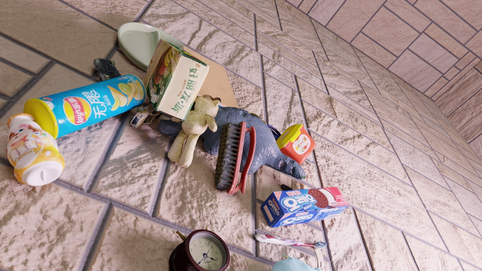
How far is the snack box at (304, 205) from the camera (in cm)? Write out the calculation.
Edges: (261, 211), (345, 200)
Real size across the view ≈ 18.6 cm
Size in pixels = √((345 - 261)² + (211 - 200)²) = 85 px
Focal length ≈ 350 px
Depth = focal length × real size / size in pixels = 350 × 18.6 / 85 = 76.6 cm
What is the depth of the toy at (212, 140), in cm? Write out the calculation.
Edges: (178, 122), (302, 179)
Real size across the view ≈ 31.0 cm
Size in pixels = √((302 - 178)² + (179 - 122)²) = 136 px
Depth = focal length × real size / size in pixels = 350 × 31.0 / 136 = 79.8 cm
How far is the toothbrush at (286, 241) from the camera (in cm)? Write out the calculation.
Edges: (254, 237), (326, 246)
Real size across the view ≈ 14.5 cm
Size in pixels = √((326 - 254)² + (246 - 237)²) = 73 px
Depth = focal length × real size / size in pixels = 350 × 14.5 / 73 = 69.5 cm
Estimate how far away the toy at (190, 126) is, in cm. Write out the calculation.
Edges: (217, 97), (177, 163)
Real size across the view ≈ 15.3 cm
Size in pixels = √((217 - 177)² + (163 - 97)²) = 77 px
Depth = focal length × real size / size in pixels = 350 × 15.3 / 77 = 69.5 cm
